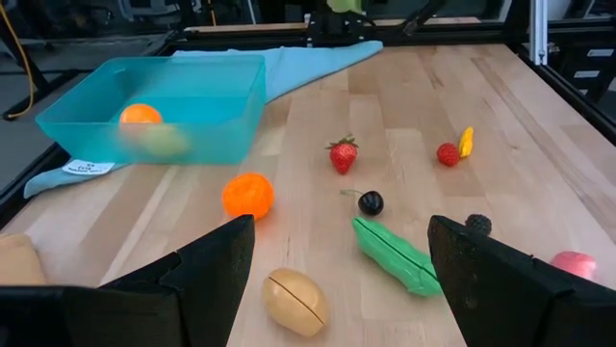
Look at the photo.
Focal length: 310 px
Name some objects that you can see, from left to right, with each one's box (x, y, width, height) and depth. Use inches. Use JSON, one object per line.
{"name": "blue towel", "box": [24, 41, 359, 158], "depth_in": 22.7}
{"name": "teal plastic bin", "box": [37, 56, 229, 109], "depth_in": 19.3}
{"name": "orange fruit", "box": [120, 104, 43, 19], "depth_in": 15.6}
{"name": "beige toy food", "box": [141, 124, 48, 34], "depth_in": 14.4}
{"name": "orange fruit", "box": [222, 173, 52, 47], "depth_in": 11.8}
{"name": "beige toy food", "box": [262, 268, 67, 68], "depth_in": 8.7}
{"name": "red strawberry", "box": [326, 135, 32, 39], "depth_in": 14.1}
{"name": "green toy cucumber", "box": [352, 217, 91, 79], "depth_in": 9.7}
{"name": "red strawberry", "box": [437, 143, 22, 24], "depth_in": 14.2}
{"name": "yellow toy pepper", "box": [458, 127, 16, 31], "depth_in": 14.8}
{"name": "blackberry", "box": [465, 214, 27, 22], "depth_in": 11.1}
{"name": "pink toy radish", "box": [551, 252, 46, 28], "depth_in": 9.6}

